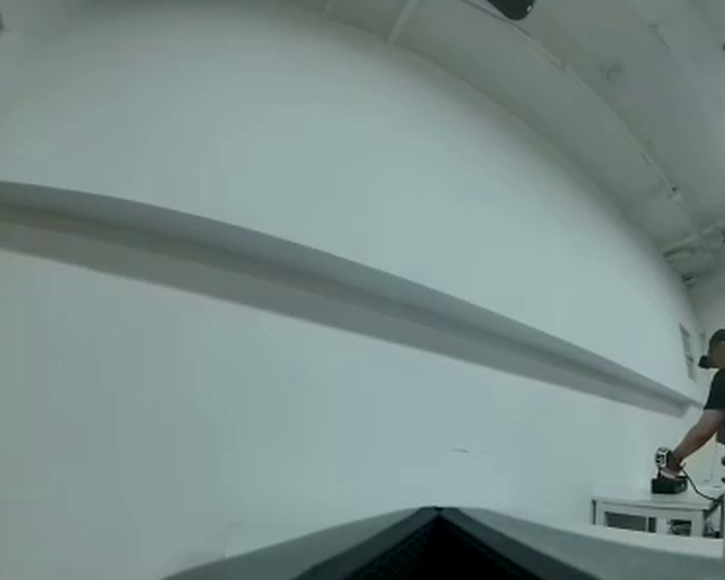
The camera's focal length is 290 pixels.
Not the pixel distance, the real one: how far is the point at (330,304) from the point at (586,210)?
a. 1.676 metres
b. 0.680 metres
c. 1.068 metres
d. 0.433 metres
a
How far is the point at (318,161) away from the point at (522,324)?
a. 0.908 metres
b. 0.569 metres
a
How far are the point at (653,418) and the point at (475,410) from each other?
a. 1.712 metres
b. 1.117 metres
a
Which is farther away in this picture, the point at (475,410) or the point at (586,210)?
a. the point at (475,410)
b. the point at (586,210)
b
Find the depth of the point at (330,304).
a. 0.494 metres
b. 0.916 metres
b
